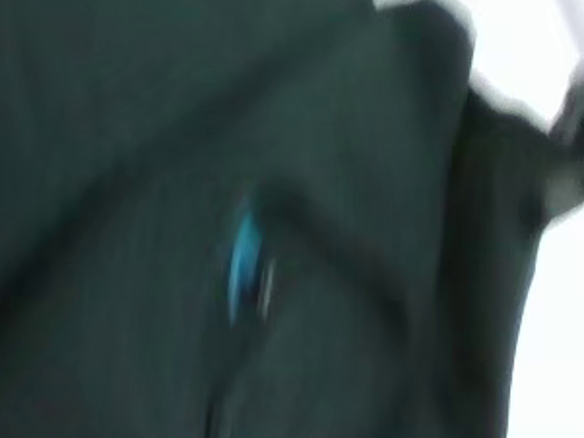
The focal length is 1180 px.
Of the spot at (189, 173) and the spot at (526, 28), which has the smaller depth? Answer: The spot at (189, 173) is in front.
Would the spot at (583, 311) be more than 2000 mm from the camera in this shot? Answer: No
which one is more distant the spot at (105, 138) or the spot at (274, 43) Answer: the spot at (274, 43)
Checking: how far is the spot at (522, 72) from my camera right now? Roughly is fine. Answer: Somewhere near 781 mm.
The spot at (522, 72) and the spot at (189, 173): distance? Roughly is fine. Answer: 458 mm
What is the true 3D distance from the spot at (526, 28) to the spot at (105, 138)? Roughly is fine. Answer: Around 537 mm, point to point.
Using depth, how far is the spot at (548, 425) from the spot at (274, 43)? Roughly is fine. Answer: Just about 239 mm.
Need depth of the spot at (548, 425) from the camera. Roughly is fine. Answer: Its depth is about 580 mm.
